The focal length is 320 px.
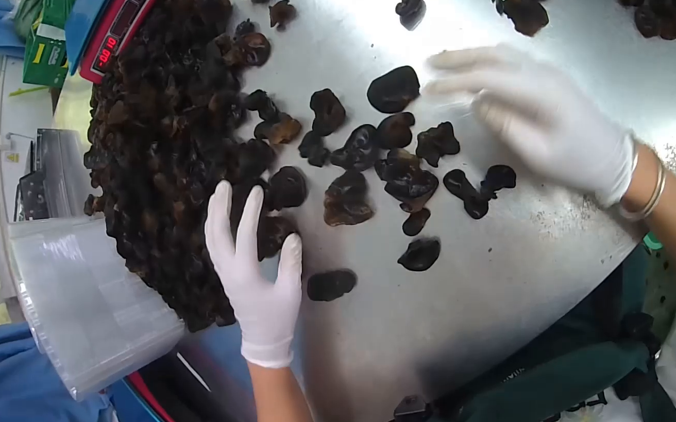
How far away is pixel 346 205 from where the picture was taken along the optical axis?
0.992 feet

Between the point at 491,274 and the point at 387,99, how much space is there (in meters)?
0.191

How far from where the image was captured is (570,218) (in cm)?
23.2

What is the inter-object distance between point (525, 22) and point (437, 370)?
36.9cm

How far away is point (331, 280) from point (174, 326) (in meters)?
0.299

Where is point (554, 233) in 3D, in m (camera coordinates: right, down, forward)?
(0.195, 0.024, 0.238)

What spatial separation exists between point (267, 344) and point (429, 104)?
27.6 cm

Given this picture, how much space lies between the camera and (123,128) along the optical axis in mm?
338

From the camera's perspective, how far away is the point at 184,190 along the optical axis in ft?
1.131

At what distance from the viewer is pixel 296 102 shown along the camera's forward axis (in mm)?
335

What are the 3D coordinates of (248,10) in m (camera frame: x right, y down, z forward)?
(-0.123, -0.259, 0.344)

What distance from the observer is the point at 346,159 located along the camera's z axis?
0.970 feet

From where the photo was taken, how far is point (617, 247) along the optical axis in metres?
0.214

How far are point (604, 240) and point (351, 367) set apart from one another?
30.7cm

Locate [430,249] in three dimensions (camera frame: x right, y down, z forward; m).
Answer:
(0.084, 0.036, 0.281)

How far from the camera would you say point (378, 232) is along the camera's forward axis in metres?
0.307

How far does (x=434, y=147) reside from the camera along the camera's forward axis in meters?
0.260
